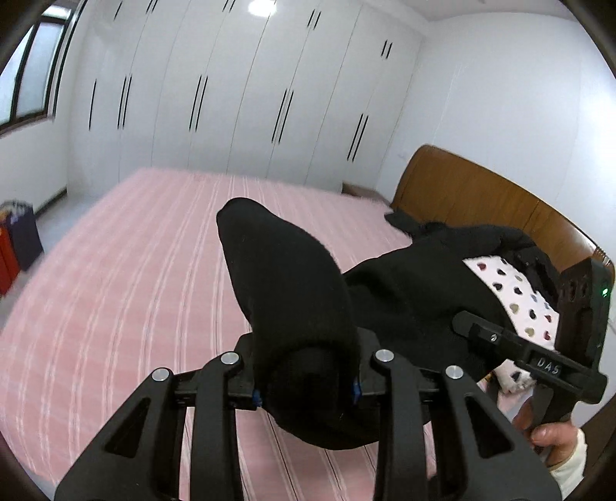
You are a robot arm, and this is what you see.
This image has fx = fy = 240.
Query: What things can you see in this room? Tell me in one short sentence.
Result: I can see a bed with a headboard, a dark piece of fabric, a spotted pillow, tall cupboards, a window, a gripper and part of a person's hand.
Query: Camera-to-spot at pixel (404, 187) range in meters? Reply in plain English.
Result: The camera is separated from the spot at pixel (404, 187) by 1.788 meters.
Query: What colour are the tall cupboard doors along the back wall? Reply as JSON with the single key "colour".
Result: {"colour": "white"}
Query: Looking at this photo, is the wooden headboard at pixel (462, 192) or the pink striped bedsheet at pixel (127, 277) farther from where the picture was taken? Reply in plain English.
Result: Of the wooden headboard at pixel (462, 192) and the pink striped bedsheet at pixel (127, 277), the camera is farther from the wooden headboard.
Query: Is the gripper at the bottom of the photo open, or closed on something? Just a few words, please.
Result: Closed on dark fabric
